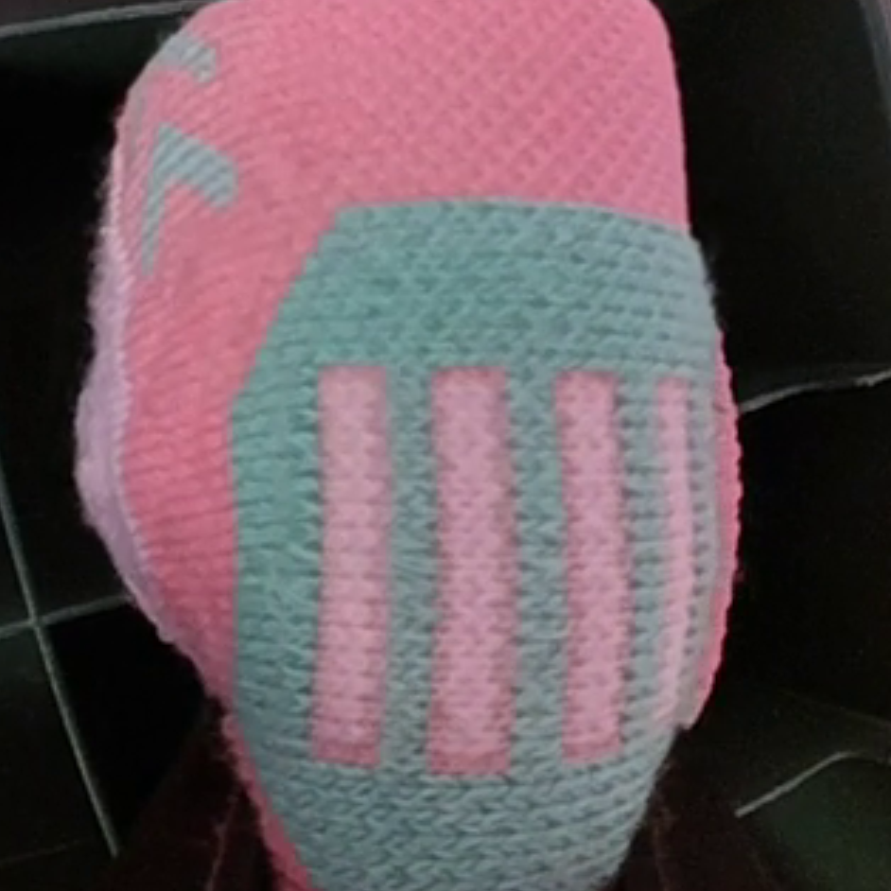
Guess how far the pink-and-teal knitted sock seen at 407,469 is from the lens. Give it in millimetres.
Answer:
About 54 millimetres
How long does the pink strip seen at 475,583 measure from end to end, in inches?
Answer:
About 0.9 inches
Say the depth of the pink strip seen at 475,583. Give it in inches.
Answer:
About 2.1 inches
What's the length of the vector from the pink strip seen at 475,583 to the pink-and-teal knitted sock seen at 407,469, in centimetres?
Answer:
About 0.7 centimetres
